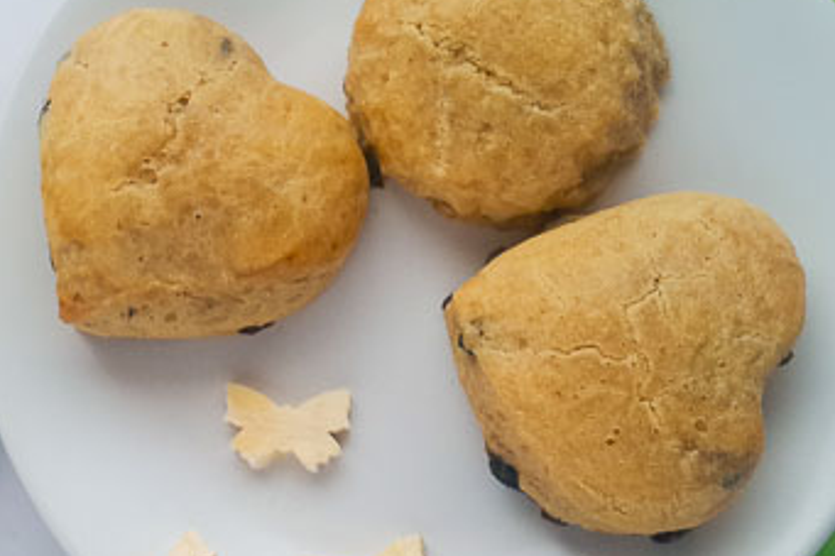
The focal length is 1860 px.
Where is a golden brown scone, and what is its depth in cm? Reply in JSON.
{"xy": [630, 358], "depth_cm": 41.0}
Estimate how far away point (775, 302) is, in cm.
41.3
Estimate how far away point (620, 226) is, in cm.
41.6
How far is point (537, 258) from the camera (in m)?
0.418
